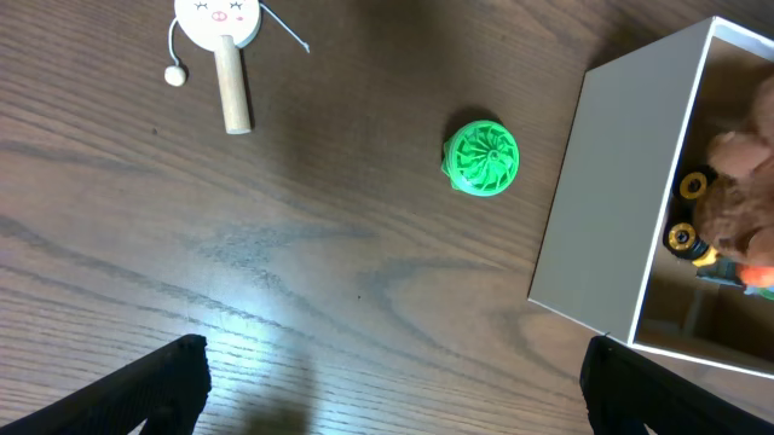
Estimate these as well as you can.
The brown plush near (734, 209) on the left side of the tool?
No.

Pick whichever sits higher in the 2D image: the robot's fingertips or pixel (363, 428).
The robot's fingertips.

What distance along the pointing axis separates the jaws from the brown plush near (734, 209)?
15.0 centimeters.

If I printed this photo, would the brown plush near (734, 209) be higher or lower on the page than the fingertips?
Higher.

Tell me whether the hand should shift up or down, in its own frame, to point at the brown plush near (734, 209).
Down.

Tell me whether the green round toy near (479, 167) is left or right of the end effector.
Right.

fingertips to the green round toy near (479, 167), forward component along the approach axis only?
18.2 centimeters.

